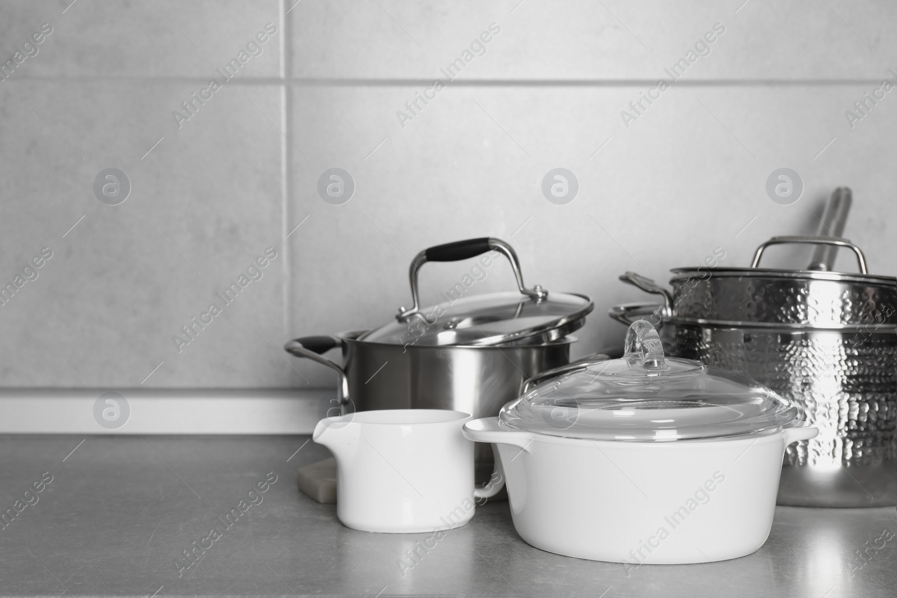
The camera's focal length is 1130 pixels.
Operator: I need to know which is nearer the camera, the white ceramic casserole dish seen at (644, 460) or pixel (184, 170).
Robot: the white ceramic casserole dish seen at (644, 460)
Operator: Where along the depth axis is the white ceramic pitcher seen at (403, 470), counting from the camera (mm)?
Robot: 873mm
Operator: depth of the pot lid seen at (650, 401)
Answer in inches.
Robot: 32.3in
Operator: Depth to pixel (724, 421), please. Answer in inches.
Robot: 32.0in
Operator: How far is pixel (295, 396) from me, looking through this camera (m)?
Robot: 1.286m
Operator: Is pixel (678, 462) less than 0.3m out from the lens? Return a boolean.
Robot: false
